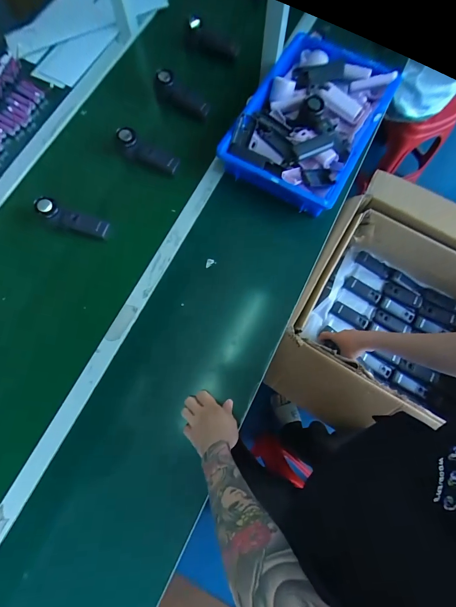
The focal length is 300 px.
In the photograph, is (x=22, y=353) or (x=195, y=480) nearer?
(x=22, y=353)

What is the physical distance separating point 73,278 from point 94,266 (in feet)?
0.184

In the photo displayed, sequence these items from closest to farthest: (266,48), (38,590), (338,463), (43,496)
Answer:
(338,463) → (38,590) → (43,496) → (266,48)

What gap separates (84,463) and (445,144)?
1.826 meters

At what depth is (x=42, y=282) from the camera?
0.693m

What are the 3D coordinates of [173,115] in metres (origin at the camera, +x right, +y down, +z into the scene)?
(-0.171, -0.590, 0.938)

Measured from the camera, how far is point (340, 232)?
2.430 ft

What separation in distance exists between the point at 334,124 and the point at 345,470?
0.736m

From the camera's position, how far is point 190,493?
88.0 centimetres

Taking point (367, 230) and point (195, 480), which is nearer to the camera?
point (367, 230)

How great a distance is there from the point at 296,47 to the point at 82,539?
4.410 feet

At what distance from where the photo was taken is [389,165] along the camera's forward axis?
1265mm

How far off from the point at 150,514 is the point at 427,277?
1.006m

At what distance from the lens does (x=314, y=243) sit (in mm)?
862

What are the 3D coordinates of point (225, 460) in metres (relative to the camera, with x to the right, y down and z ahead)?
(-0.003, 0.227, 0.431)

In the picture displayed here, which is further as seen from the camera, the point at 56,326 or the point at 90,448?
the point at 90,448

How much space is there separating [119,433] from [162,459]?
154mm

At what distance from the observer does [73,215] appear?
67.8 centimetres

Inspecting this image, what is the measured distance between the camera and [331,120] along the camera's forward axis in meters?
0.704

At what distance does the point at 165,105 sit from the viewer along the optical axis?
85.5cm

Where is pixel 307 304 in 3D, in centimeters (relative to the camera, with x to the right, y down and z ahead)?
(18.4, 0.1, 69.1)

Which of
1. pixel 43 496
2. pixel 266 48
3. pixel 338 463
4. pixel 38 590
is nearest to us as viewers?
pixel 338 463

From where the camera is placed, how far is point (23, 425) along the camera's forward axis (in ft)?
2.485
